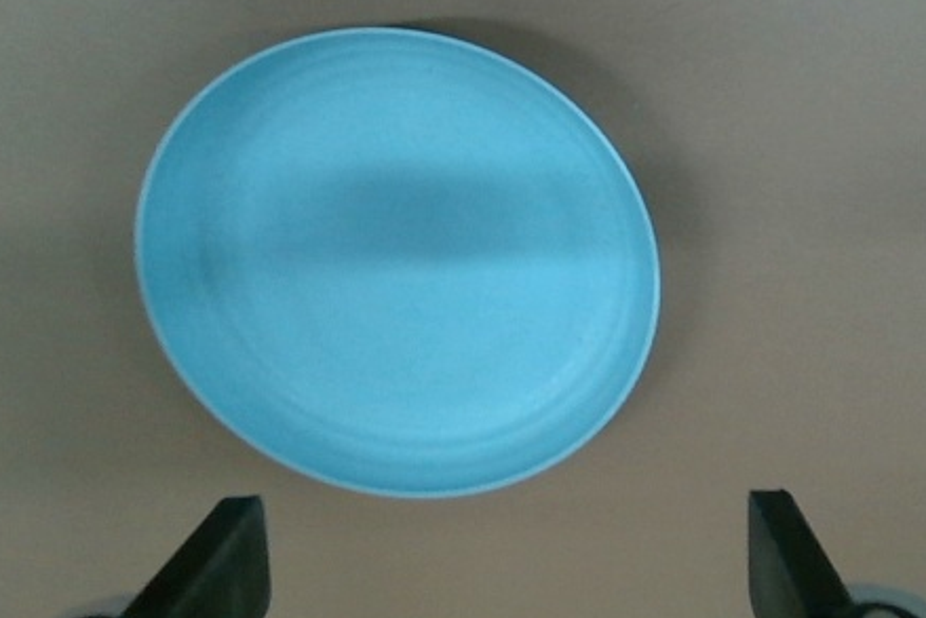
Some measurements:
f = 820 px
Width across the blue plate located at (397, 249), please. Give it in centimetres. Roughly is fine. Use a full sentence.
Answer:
The blue plate located at (397, 249) has a width of 20 cm.
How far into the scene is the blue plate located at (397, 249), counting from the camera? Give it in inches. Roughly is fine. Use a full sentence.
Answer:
The distance from the camera to the blue plate located at (397, 249) is 13 in.
